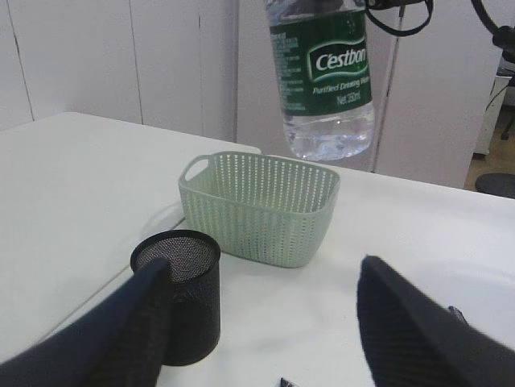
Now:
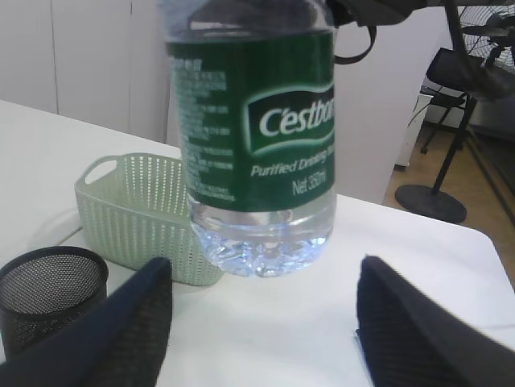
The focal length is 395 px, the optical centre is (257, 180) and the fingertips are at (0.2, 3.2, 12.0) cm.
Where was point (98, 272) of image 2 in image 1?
[211, 250]
